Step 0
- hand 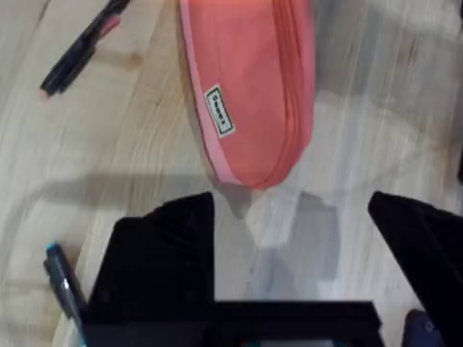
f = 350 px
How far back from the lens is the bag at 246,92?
24.9 cm
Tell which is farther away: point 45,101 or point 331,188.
Point 331,188
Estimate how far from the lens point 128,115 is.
29.3 cm
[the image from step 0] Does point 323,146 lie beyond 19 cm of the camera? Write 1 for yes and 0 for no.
1
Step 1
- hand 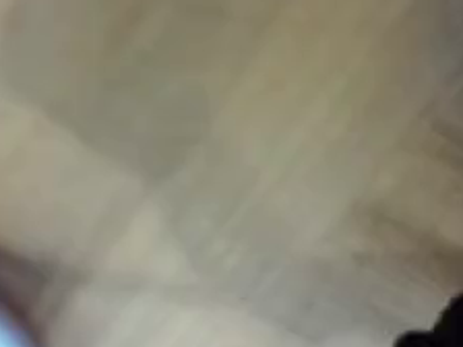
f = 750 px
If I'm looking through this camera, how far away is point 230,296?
22.8 cm
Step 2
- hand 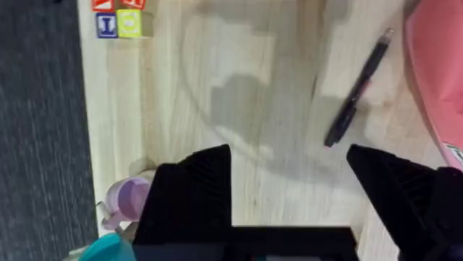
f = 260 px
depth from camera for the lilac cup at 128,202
33.5 cm
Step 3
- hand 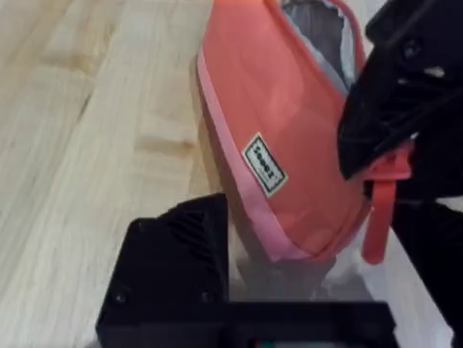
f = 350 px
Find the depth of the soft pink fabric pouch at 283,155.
22.8 cm
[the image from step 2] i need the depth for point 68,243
170.1 cm
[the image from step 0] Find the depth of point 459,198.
35.2 cm
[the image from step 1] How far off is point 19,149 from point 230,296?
7.0 cm
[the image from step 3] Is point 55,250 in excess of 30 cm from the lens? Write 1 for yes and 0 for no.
0
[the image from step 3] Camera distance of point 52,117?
26.1 cm
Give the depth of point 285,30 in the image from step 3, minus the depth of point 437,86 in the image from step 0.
-14.0 cm
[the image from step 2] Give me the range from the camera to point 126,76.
36.3 cm
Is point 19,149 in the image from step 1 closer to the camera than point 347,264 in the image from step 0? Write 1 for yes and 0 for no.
1
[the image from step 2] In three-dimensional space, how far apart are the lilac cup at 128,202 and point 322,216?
25.7 cm
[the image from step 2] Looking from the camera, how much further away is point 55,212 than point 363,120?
133.3 cm
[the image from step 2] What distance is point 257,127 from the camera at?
34.4 cm
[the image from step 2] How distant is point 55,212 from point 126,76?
169.4 cm
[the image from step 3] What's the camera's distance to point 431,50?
11.3 cm
